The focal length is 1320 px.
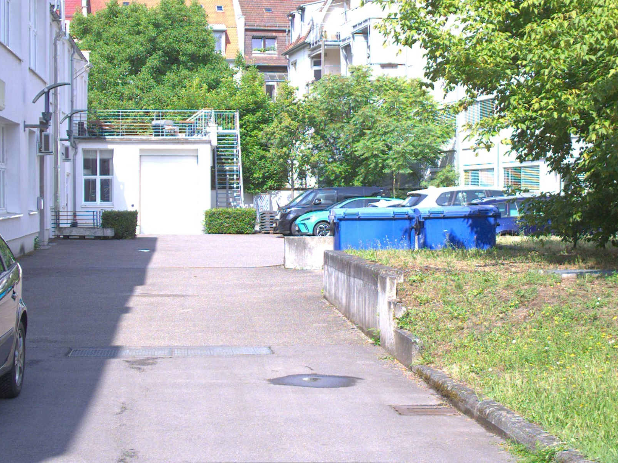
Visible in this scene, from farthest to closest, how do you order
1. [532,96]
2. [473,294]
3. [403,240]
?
1. [403,240]
2. [532,96]
3. [473,294]

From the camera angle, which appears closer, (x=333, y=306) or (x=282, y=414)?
(x=282, y=414)

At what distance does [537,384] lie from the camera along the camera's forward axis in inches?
411

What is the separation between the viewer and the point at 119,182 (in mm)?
56229

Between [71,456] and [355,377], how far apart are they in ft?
14.5

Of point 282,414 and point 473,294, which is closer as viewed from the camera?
point 282,414

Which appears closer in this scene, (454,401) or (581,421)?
(581,421)

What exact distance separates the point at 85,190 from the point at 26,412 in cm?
4596

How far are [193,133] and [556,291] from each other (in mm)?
53251

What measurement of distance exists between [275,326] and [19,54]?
45.2 ft

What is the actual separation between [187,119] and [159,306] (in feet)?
162

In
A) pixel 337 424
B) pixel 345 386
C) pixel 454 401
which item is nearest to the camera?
pixel 337 424

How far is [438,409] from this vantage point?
1080 cm

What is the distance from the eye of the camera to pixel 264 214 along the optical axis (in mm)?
54402

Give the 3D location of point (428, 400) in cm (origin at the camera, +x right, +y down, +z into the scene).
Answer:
(100, 141, 1113)

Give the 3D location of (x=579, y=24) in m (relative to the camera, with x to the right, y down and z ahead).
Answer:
(2.99, -2.27, 14.65)

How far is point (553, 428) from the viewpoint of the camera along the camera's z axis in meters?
8.77

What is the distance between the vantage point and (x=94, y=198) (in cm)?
5540

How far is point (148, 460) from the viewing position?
812 cm

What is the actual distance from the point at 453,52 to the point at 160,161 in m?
42.5

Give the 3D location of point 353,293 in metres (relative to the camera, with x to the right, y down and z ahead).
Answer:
(0.58, 0.80, 17.25)

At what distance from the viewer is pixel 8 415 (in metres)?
9.67

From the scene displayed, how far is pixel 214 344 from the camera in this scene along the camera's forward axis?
580 inches
